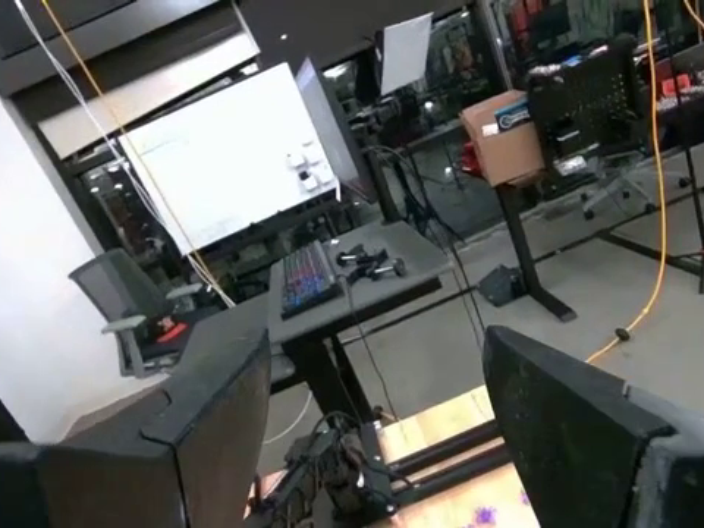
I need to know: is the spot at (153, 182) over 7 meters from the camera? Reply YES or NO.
NO
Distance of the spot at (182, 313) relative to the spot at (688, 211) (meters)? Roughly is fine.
3.1 meters
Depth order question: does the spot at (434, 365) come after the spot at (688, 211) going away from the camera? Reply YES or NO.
NO
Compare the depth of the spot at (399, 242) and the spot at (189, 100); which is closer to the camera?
The spot at (399, 242)
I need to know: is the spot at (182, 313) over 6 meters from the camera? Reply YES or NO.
NO
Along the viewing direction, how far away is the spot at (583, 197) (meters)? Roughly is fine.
3.6 meters
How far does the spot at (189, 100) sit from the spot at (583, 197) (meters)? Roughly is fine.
2.9 meters
